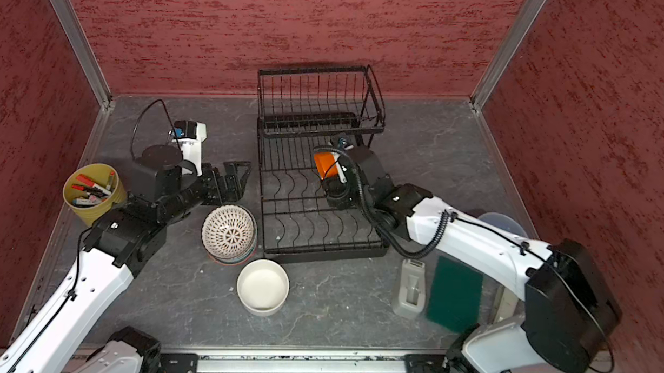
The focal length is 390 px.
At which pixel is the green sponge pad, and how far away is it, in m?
(455, 298), 0.852 m
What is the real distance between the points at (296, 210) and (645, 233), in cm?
68.2
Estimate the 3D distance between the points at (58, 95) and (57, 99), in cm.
1.5
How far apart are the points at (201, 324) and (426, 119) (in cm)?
85.3
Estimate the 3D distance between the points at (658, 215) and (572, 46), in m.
0.399
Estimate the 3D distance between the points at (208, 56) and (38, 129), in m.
0.483
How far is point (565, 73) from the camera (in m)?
0.915
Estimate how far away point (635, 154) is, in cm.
73.5
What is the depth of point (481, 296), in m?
0.852
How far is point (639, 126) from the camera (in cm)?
72.5
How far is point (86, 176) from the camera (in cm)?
88.9
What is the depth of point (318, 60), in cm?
115.4
